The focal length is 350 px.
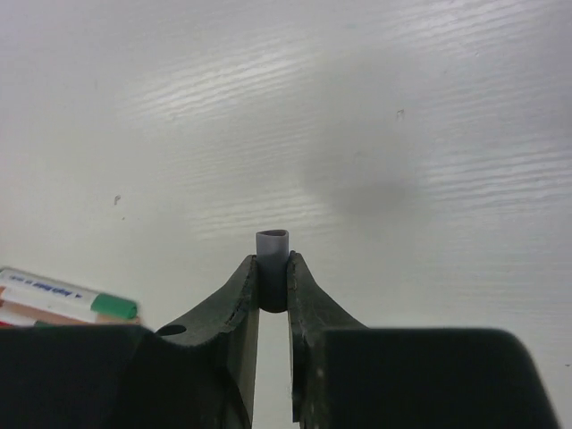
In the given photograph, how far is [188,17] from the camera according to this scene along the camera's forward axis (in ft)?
0.570

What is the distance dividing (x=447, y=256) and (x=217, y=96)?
148mm

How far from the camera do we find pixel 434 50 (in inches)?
5.98

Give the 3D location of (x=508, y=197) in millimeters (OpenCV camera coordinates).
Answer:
(106, -9, 167)

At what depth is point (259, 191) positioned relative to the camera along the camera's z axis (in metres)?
0.201

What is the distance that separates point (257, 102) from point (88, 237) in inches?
6.39

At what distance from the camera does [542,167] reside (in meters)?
0.158

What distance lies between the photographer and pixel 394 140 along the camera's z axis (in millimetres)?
171

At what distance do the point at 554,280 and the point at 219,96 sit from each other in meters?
0.196

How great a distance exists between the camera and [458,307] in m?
0.196

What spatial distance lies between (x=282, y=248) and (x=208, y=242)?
103 millimetres

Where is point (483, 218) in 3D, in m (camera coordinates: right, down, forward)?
(0.097, 0.001, 0.174)

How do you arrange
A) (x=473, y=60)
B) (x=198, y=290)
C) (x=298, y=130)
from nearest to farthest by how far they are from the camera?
(x=473, y=60) → (x=298, y=130) → (x=198, y=290)

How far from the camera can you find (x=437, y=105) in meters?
0.160

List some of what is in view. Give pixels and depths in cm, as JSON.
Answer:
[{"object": "cap", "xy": [273, 246], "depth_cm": 13.2}]

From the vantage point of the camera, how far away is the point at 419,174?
0.174 meters

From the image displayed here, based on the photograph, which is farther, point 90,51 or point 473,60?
point 90,51

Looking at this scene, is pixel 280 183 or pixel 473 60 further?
pixel 280 183
